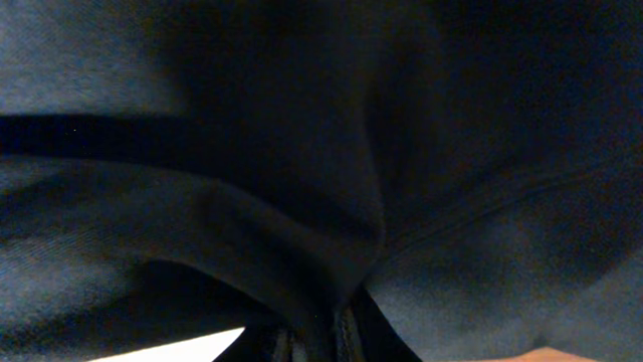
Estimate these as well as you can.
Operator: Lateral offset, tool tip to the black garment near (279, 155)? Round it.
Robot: Left: 1 centimetre.
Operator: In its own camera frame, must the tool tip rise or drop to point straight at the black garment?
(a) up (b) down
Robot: a
